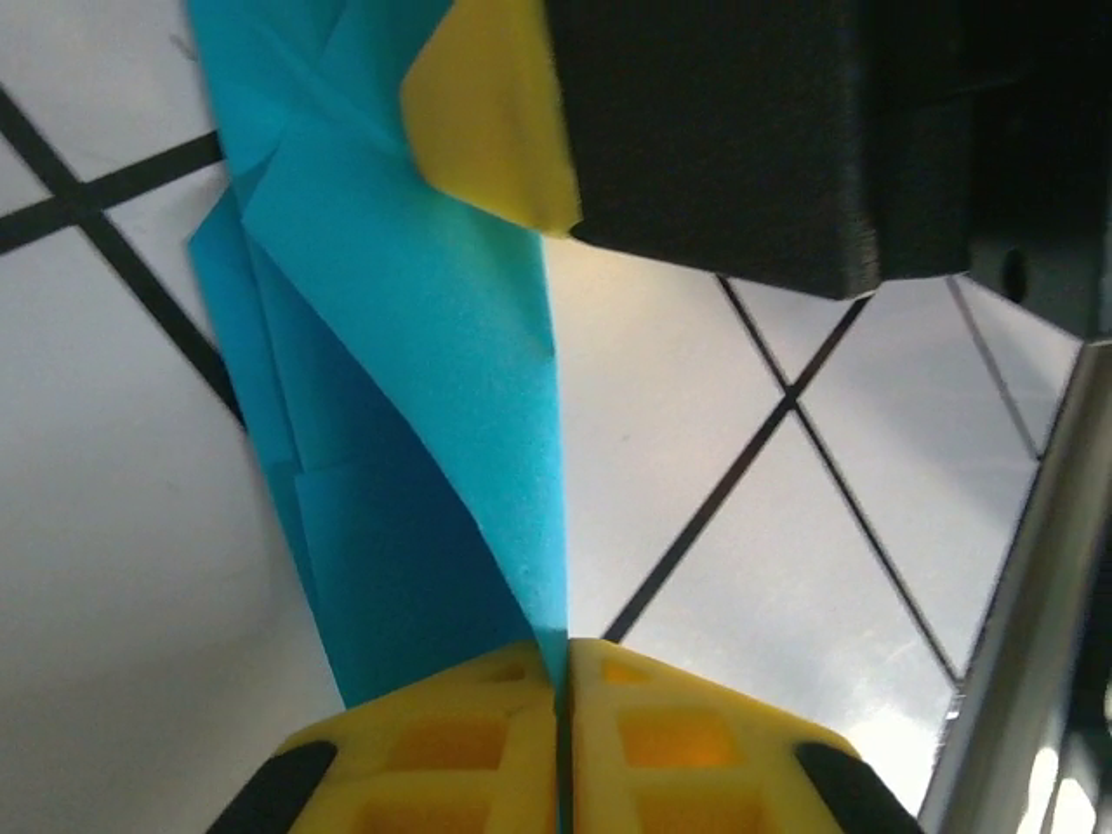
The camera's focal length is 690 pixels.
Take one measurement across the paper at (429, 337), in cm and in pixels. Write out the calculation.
True size ≈ 5.3 cm
Endpoints: (226, 356), (550, 326)
Size in pixels = sqrt((550 - 226)^2 + (356 - 326)^2) = 325 px
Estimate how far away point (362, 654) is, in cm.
9.5
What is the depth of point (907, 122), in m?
0.078
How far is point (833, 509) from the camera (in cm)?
16.7
